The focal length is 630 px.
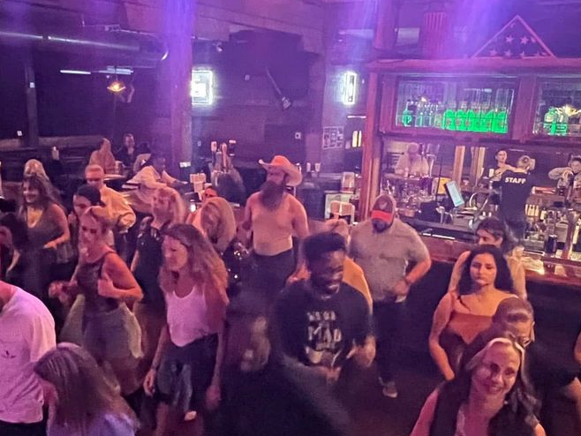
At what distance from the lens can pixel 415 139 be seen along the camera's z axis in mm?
5649

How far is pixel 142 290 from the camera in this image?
364 centimetres

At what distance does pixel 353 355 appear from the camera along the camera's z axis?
9.88 ft

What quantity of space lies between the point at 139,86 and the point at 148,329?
28.0 ft

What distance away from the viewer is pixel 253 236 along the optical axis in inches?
160

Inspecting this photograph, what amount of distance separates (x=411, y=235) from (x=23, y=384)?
2417mm

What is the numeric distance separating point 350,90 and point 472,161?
4.54m

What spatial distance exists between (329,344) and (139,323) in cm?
128

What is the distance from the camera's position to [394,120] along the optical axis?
227 inches

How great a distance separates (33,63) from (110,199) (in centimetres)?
817

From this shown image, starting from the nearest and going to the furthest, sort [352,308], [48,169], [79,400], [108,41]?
[79,400]
[352,308]
[48,169]
[108,41]

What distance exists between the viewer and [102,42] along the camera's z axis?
8.41 metres

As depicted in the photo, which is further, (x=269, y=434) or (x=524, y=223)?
(x=524, y=223)

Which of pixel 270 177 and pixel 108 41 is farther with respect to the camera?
pixel 108 41

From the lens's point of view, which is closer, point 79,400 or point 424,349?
point 79,400

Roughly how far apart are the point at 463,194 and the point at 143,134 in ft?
25.0

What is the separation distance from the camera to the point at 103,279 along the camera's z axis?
3.28m

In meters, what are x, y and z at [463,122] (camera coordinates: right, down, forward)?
(1.46, -0.80, 5.54)

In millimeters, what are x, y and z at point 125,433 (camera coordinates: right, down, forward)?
(-638, 836, 2344)

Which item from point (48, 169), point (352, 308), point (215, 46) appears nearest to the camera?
point (352, 308)

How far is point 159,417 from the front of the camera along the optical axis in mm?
3310

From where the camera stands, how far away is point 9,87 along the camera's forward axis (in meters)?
10.7

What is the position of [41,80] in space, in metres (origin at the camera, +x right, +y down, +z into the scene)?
(-4.46, -2.44, 11.33)
